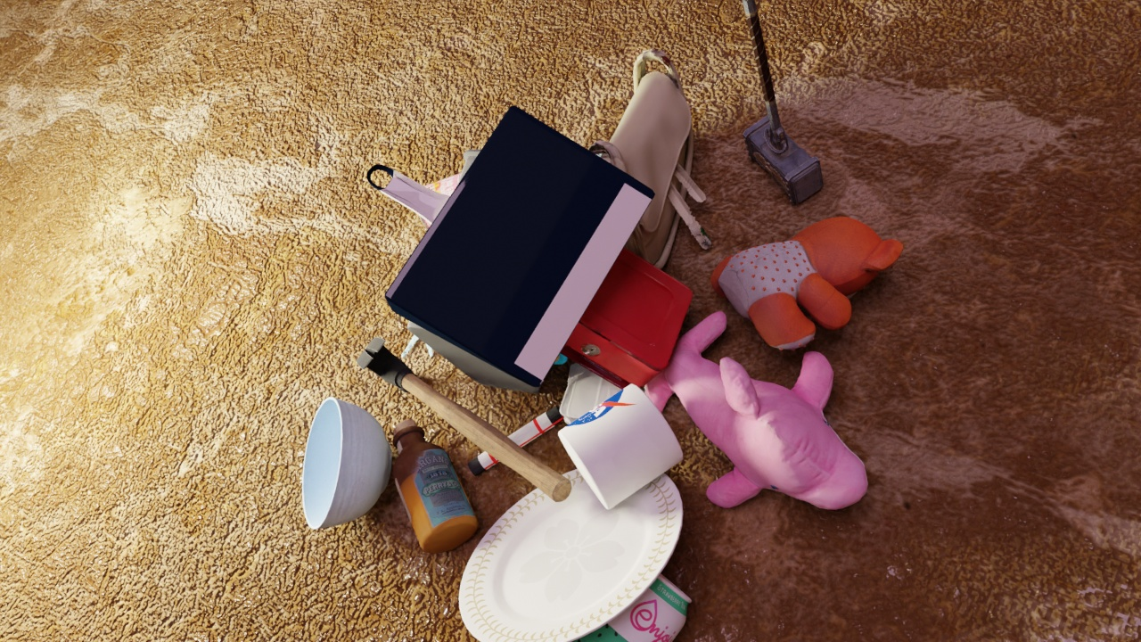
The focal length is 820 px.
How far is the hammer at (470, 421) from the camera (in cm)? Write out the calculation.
Edge pixels: (366, 349), (565, 499)
Real span parallel to the image plane: about 28.0 cm
Span in pixels = sqrt((565 - 366)^2 + (499 - 349)^2) = 249 px
Depth = focal length * real span / span in pixels = 820 * 28.0 / 249 = 92.2 cm
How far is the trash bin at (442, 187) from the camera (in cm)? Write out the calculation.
Edge pixels: (466, 151), (529, 392)
Real span parallel to the image plane: about 28.8 cm
Span in pixels = sqrt((529 - 466)^2 + (392 - 151)^2) = 249 px
Depth = focal length * real span / span in pixels = 820 * 28.8 / 249 = 94.8 cm
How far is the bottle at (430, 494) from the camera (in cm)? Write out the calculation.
Edge pixels: (401, 421), (455, 548)
Real span parallel to the image plane: about 15.8 cm
Span in pixels = sqrt((455 - 401)^2 + (548 - 421)^2) = 138 px
Depth = focal length * real span / span in pixels = 820 * 15.8 / 138 = 93.9 cm
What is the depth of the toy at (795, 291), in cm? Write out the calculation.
Edge pixels: (735, 311), (903, 246)
Real span parallel to the image plane: about 18.9 cm
Span in pixels = sqrt((903 - 735)^2 + (311 - 246)^2) = 180 px
Depth = focal length * real span / span in pixels = 820 * 18.9 / 180 = 86.1 cm
